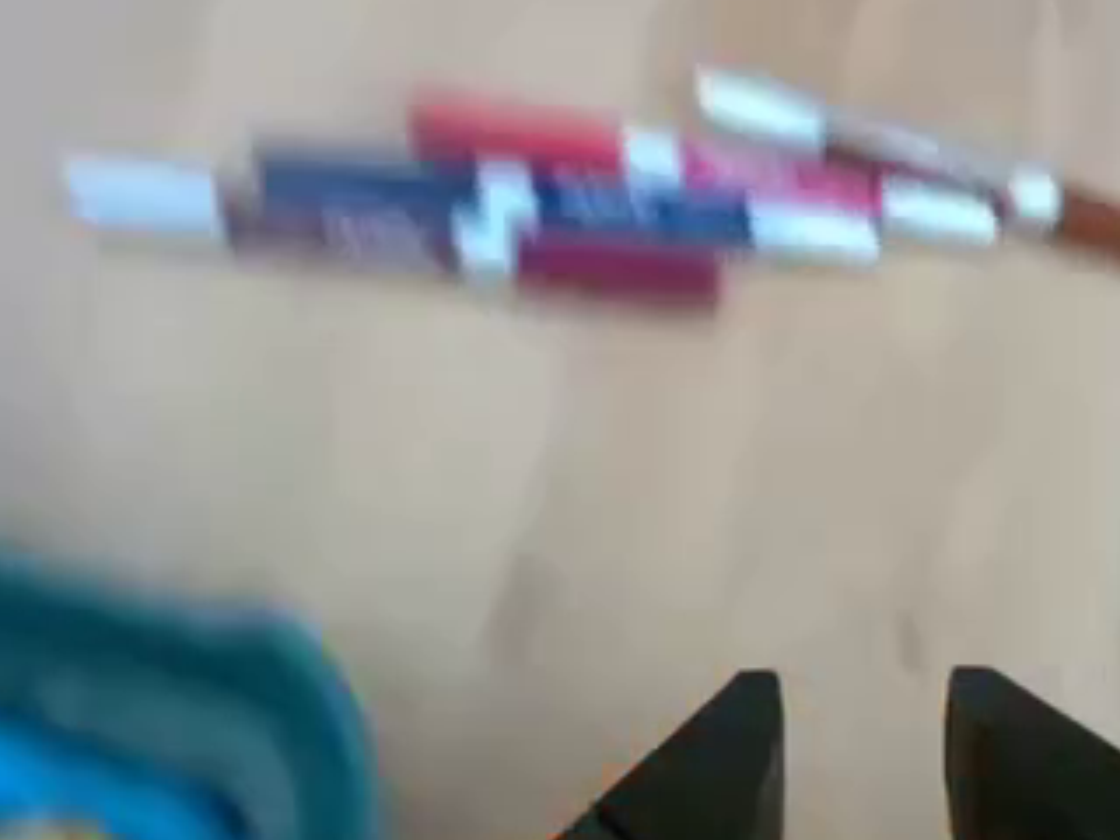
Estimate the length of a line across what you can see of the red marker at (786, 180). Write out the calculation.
True span ≈ 14.2 cm
Edges: (412, 119), (996, 215)
Apparent span = sqrt((996 - 412)^2 + (215 - 119)^2) = 592 px
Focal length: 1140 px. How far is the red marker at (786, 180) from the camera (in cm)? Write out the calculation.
Depth = focal length * true span / apparent span = 1140 * 14.2 / 592 = 27.3 cm
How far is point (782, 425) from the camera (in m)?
0.265
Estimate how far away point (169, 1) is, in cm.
25.1
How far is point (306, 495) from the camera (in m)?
0.240
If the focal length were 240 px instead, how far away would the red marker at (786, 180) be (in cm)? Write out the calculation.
Depth = focal length * true span / apparent span = 240 * 14.2 / 592 = 5.8 cm
